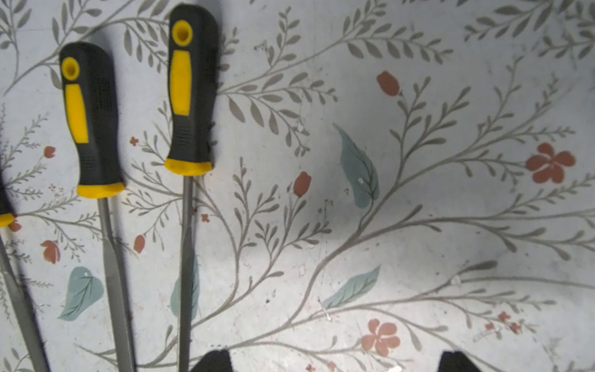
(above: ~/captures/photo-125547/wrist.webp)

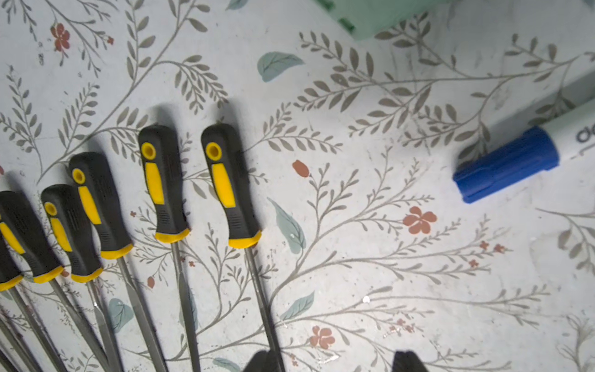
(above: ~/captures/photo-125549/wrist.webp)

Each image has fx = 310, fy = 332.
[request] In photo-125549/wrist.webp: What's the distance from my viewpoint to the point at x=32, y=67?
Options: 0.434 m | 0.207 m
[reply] 0.207 m
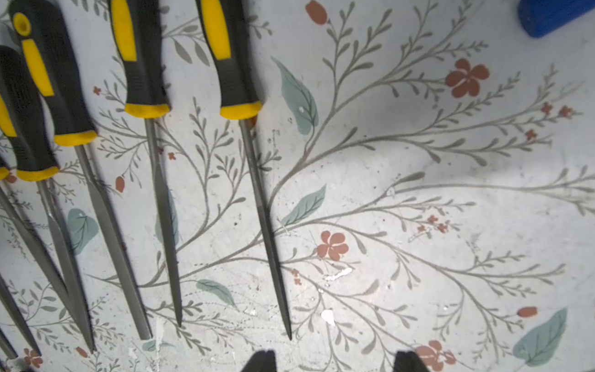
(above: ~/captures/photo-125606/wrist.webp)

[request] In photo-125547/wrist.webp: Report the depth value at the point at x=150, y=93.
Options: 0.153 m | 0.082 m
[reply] 0.153 m
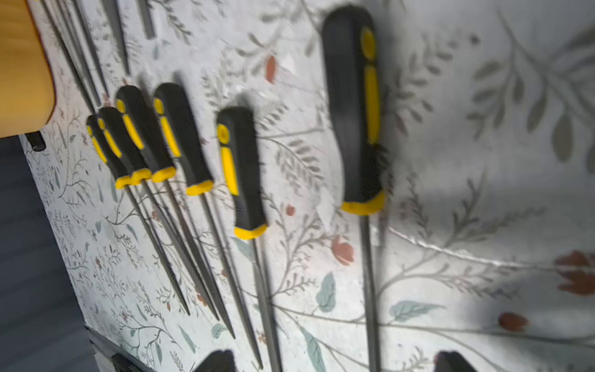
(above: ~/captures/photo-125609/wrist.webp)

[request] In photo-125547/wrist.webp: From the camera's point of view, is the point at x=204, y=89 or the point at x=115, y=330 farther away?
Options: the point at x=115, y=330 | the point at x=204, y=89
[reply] the point at x=115, y=330
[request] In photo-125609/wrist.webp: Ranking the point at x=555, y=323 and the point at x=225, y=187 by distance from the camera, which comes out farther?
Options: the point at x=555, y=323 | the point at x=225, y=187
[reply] the point at x=225, y=187
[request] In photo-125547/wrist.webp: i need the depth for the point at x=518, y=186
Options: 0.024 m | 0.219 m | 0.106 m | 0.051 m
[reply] 0.106 m
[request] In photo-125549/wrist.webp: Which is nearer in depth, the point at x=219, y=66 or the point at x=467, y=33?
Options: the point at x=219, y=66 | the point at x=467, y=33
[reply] the point at x=467, y=33
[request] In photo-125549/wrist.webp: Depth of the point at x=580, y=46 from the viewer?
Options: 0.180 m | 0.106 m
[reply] 0.106 m
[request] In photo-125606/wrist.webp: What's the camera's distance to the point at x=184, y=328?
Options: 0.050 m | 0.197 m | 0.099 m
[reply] 0.197 m
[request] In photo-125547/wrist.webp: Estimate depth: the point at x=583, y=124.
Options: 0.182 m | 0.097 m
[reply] 0.097 m
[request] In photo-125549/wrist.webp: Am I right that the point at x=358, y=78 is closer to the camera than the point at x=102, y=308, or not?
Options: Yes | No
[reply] Yes
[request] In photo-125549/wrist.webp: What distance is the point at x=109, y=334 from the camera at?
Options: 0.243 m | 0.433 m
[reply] 0.243 m
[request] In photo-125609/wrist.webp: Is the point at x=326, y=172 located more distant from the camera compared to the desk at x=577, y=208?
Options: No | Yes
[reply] Yes
